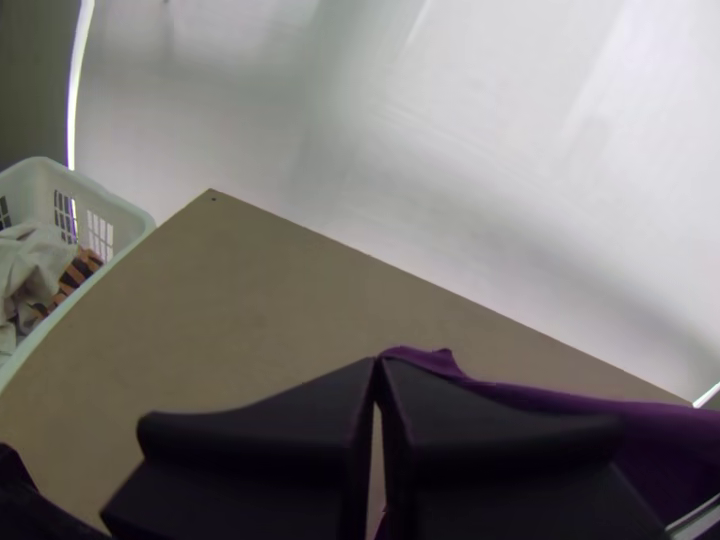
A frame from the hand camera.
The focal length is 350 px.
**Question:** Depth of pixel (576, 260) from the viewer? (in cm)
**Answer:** 48.8 centimeters

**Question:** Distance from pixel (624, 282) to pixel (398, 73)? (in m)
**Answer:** 0.518 meters

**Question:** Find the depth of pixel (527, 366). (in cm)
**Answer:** 43.8 centimeters

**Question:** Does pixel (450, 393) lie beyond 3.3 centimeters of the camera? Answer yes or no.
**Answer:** Yes

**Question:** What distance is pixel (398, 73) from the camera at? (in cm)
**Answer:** 38.9 centimeters

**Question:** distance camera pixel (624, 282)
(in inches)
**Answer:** 19.2 inches

